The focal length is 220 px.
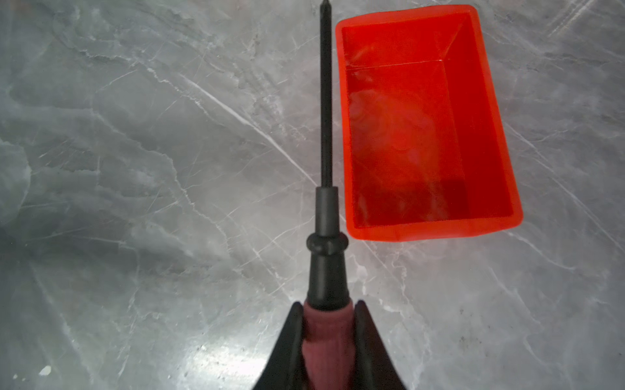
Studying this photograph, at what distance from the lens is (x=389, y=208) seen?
232 mm

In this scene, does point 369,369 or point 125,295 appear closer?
point 369,369

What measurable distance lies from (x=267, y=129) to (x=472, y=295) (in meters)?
0.272

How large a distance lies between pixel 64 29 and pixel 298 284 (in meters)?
0.496

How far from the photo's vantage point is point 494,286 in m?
0.211

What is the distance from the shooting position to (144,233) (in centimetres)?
25.6

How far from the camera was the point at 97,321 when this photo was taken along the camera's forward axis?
24.1 centimetres

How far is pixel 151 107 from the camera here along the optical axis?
289mm

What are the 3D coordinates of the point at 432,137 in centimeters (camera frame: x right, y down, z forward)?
(12.8, -5.6, 24.2)

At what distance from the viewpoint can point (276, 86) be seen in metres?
0.277

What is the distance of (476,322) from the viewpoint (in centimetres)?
20.6

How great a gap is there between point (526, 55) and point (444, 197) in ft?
0.627

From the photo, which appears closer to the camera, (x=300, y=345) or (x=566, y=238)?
(x=300, y=345)

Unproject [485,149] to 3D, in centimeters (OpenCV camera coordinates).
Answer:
(14.8, -3.5, 19.1)

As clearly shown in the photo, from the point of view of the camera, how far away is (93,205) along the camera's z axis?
0.268 m

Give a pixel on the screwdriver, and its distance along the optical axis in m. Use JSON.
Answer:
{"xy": [326, 209], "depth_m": 0.082}

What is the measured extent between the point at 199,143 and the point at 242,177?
0.072 m

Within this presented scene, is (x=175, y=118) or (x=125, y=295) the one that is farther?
(x=175, y=118)
